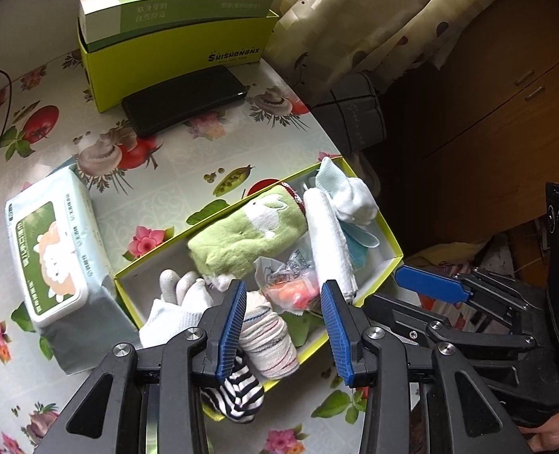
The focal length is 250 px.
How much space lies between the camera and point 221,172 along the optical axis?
10.43 inches

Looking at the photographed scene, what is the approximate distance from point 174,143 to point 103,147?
0.090m

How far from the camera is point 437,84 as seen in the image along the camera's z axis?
61.2 centimetres

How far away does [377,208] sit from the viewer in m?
0.264

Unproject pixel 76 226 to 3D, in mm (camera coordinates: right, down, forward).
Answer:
(-156, 0, 141)

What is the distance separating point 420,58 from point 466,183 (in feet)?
1.564

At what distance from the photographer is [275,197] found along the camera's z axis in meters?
0.226

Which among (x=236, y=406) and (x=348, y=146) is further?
(x=348, y=146)

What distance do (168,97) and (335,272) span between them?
0.283 metres

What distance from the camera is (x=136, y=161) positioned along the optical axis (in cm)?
23.2

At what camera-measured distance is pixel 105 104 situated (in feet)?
0.730

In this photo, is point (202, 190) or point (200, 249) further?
point (202, 190)

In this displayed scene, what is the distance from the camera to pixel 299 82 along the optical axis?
438 mm

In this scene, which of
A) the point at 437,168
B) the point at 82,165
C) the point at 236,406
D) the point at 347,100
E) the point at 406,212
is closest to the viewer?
the point at 236,406

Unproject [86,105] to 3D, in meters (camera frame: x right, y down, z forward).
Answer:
(-0.261, -0.163, 0.221)

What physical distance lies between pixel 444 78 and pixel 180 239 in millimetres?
916

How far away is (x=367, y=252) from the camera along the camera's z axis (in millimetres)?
275

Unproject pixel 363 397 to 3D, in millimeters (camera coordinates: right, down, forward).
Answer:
(107, 218, 243)

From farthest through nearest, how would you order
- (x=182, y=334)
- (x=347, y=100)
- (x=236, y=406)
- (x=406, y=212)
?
1. (x=406, y=212)
2. (x=347, y=100)
3. (x=236, y=406)
4. (x=182, y=334)

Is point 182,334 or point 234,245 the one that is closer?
point 182,334

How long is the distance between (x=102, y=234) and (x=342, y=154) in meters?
0.599

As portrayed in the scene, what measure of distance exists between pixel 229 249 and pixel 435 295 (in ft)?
0.546

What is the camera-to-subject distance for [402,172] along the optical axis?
896 mm
